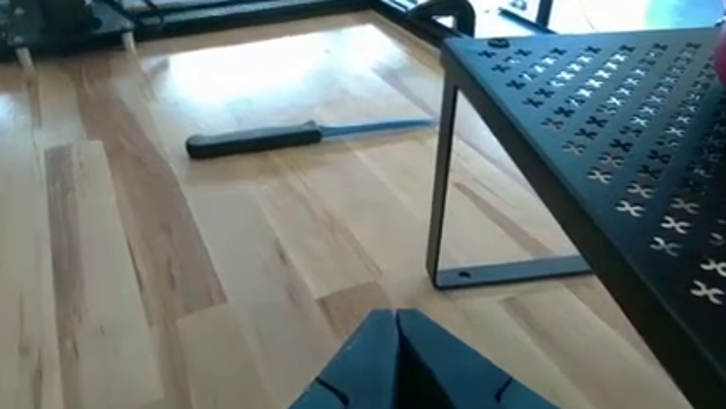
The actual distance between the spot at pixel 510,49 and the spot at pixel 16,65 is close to 21.9 inches.
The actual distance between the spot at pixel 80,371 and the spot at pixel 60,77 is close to 15.8 inches.
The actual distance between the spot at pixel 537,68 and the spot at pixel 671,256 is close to 4.7 inches.
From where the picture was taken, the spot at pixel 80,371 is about 10.6 inches away.
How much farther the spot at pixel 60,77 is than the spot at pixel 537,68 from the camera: 13.1 inches.
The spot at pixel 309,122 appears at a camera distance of 18.4 inches.
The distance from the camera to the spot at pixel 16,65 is 23.2 inches.
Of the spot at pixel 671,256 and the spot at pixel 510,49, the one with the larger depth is the spot at pixel 510,49.
